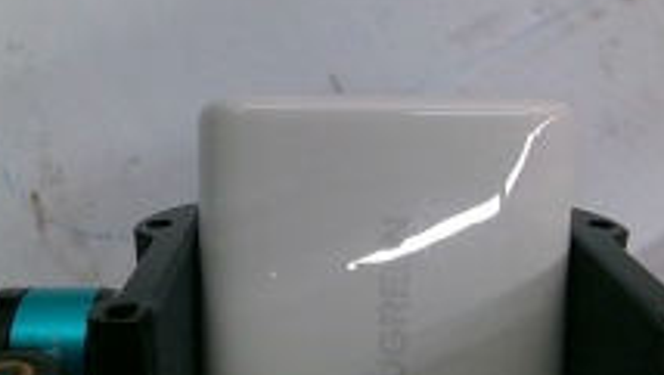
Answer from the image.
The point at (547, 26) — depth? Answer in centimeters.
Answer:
20.5 cm, roughly.
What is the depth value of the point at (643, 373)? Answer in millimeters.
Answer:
Maybe 75 mm.
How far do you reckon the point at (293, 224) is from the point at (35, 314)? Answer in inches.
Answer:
That's roughly 1.4 in.
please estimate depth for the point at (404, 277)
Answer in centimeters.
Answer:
Maybe 9.1 cm.
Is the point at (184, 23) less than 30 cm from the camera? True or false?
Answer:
True
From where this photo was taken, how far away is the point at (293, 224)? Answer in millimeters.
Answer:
The point at (293, 224) sits about 91 mm away.
